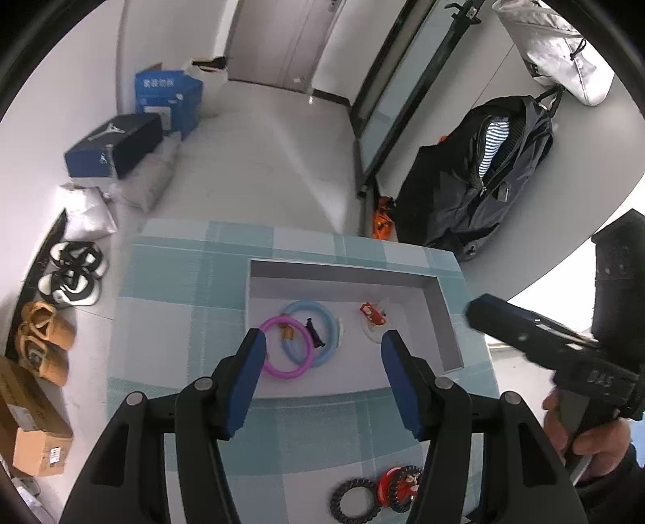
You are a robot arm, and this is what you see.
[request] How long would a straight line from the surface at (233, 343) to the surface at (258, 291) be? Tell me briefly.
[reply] The distance from the surface at (233, 343) to the surface at (258, 291) is 2.0 inches.
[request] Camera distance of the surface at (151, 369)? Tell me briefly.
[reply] The depth of the surface at (151, 369) is 6.1 inches.
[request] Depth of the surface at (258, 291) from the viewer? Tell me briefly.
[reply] The depth of the surface at (258, 291) is 8.1 inches.
